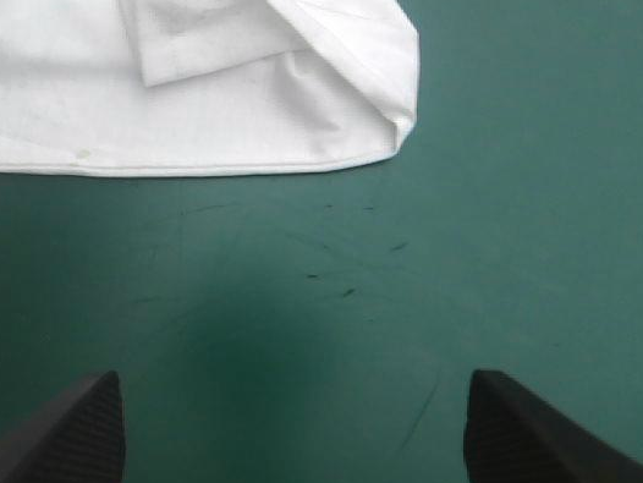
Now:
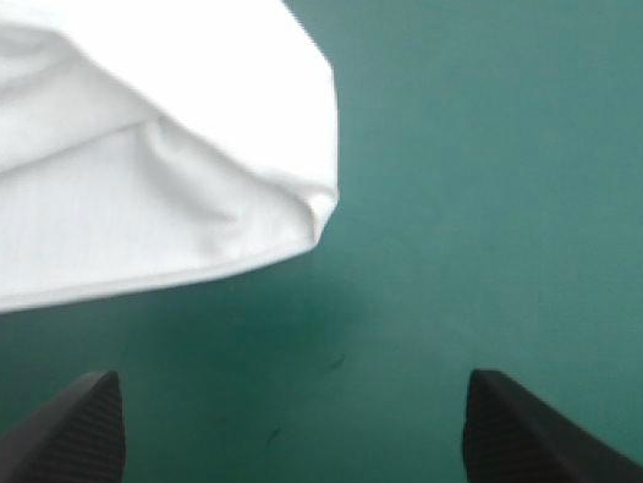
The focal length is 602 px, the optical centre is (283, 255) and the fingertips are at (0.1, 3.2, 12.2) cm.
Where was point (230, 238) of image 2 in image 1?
[334, 142]
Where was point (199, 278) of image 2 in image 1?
[308, 169]
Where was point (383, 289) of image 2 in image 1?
[440, 196]
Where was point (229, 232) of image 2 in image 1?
[333, 138]
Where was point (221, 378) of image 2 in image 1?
[314, 244]
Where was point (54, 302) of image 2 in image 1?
[205, 173]
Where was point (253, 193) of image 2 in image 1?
[355, 112]
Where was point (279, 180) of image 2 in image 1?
[376, 100]
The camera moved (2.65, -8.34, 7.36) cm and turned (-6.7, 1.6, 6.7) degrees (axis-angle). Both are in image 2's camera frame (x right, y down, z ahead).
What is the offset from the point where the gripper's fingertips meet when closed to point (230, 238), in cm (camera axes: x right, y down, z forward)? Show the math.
Match in image 1: (334, 142)
Lens distortion: small
Without the rotation = (334, 142) rotated by (6.7, -1.6, -6.7) degrees = (300, 63)
Disparity in y = 63 - 238 = -175 px
Pixels from centre = 63 - 255 = -192 px
Depth = (focal length * move down - pixels from centre * move ahead) / disparity = (602 * (-8.34) - (-192) * 7.36) / (-175) = (-5020.68 - (-1413.12)) / (-175) = -3607.56 / (-175) = 20.6 cm
Right of the camera = (x - centre x) * depth / focal length = (230 - 283) * 20.6 / 602 = -1.8 cm
Down from the camera = (y - centre y) * depth / focal length = (238 - 255) * 20.6 / 602 = -0.6 cm
Offset = (right, down, depth) - fingertips = (-1.8, -0.6, 20.6) - (0.1, 3.2, 12.2) = (-1.9, -3.8, 8.4) cm
If I closed now, would that point be between the fingertips? no
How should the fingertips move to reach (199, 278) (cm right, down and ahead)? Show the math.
Match in image 1: (308, 169)
Lens distortion: small
Without the rotation = (308, 169) rotated by (6.7, -1.6, -6.7) degrees = (277, 94)
Disparity in y = 94 - 278 = -184 px
Pixels from centre = 94 - 255 = -161 px
Depth = (focal length * move down - pixels from centre * move ahead) / disparity = (602 * (-8.34) - (-161) * 7.36) / (-184) = (-5020.68 - (-1184.96)) / (-184) = -3835.72 / (-184) = 20.8 cm
Right of the camera = (x - centre x) * depth / focal length = (199 - 283) * 20.8 / 602 = -2.9 cm
Down from the camera = (y - centre y) * depth / focal length = (278 - 255) * 20.8 / 602 = 0.8 cm
Offset = (right, down, depth) - fingertips = (-2.9, 0.8, 20.8) - (0.1, 3.2, 12.2) = (-3.0, -2.4, 8.6) cm
If I closed now, would that point be between the fingertips? no
